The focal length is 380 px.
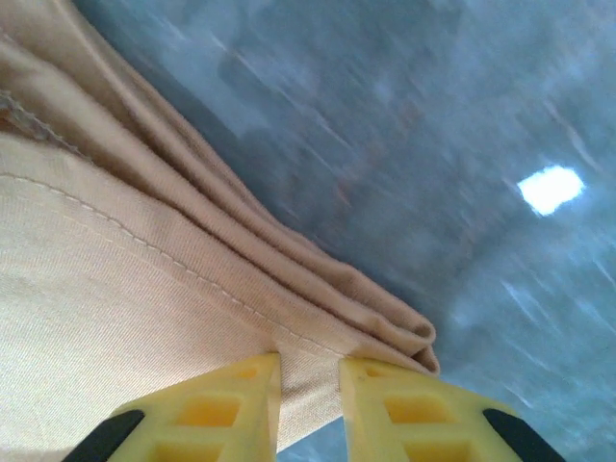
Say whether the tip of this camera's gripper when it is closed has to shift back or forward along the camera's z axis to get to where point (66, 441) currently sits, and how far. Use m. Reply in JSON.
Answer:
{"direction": "forward", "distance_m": 0.022}

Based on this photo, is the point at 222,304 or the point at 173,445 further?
the point at 222,304

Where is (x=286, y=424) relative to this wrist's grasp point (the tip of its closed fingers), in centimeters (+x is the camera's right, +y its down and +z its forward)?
(-0.7, 1.7, 0.5)

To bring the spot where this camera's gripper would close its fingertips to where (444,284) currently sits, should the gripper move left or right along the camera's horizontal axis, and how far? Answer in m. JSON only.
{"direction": "right", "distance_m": 0.028}

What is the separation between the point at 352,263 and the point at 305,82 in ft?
0.121

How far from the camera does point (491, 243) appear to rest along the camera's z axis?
0.242 ft

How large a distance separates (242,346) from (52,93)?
63mm

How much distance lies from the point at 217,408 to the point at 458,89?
0.072 m

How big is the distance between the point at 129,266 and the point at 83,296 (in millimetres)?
18

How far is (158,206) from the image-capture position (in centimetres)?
7.4

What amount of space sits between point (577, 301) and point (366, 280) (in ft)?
0.145

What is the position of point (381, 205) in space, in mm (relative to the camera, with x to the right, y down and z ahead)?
(13, -4, 73)

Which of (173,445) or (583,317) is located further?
(583,317)

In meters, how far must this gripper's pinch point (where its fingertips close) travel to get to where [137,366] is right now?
0.045

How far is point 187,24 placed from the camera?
61 millimetres

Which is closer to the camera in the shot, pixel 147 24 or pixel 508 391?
pixel 147 24

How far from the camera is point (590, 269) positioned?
7.4 centimetres

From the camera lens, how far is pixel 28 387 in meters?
0.106

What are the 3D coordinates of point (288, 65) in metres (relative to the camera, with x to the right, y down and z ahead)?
(-0.004, -0.027, 0.063)

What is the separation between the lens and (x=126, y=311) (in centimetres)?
8.7

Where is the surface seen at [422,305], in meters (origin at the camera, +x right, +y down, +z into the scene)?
(0.024, 0.017, 0.082)

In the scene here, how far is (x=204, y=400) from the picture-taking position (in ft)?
0.232

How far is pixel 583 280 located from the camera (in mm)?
75

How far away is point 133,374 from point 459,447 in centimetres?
8.0

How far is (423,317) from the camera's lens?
83 millimetres
